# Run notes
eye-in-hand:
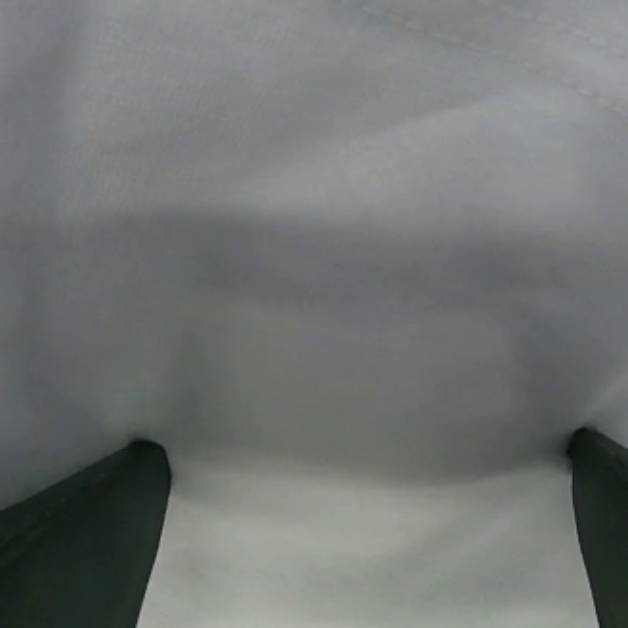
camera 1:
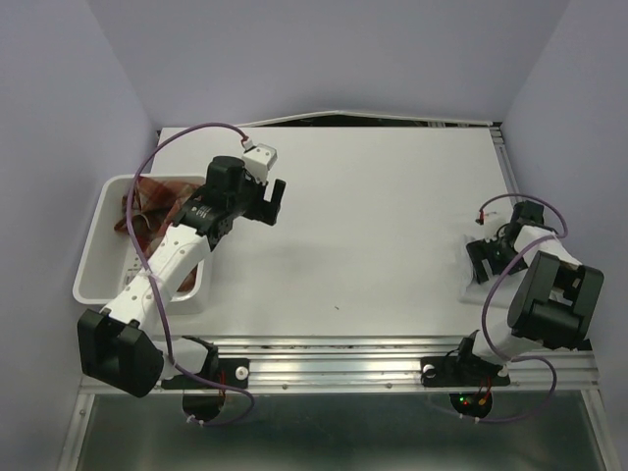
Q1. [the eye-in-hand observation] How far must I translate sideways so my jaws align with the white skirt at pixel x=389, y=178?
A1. Just about 0.5 cm to the right.

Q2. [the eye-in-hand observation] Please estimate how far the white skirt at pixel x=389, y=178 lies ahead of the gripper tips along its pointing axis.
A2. The white skirt at pixel x=389, y=178: 1.4 cm.

